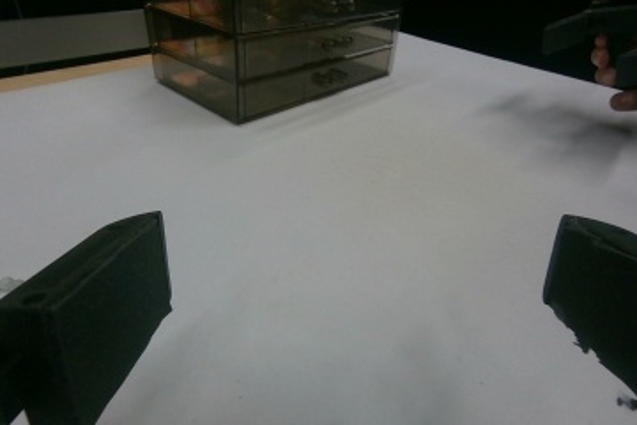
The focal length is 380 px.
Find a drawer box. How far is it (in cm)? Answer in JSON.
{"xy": [241, 57], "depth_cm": 29.3}
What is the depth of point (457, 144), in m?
0.336
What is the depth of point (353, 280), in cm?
19.8
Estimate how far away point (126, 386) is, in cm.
14.4
